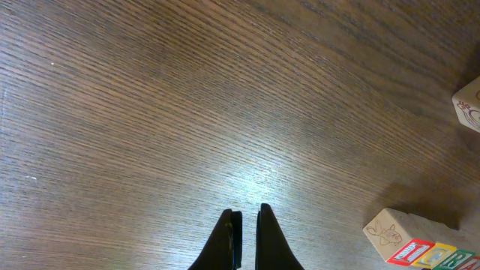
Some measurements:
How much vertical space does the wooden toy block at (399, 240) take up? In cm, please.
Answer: About 3.1 centimetres
